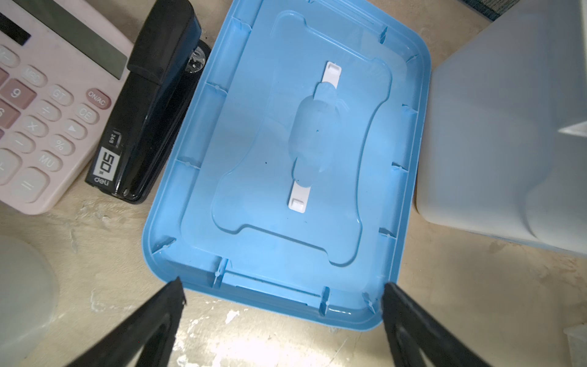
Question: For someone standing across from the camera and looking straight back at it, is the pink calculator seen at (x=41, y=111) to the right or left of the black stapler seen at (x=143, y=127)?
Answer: right

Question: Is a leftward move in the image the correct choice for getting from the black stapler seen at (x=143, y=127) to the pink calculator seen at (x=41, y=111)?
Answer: yes

